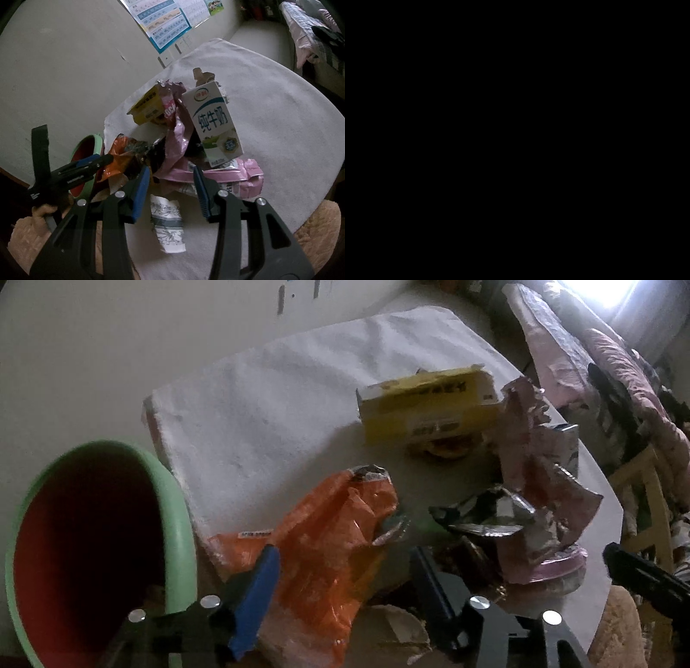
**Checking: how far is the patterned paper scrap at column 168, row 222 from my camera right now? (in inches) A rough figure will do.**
Somewhere near 6 inches.

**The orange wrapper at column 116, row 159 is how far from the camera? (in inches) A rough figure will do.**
Close to 10 inches.

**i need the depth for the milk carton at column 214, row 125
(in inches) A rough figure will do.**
The camera is 6 inches from the milk carton at column 214, row 125.

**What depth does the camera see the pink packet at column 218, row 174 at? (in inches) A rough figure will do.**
Roughly 6 inches.

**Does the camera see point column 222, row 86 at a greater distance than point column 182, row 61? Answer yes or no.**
no

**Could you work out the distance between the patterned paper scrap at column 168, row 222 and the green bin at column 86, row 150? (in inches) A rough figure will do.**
Roughly 17 inches in a straight line.

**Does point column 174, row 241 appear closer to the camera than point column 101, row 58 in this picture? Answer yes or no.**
yes

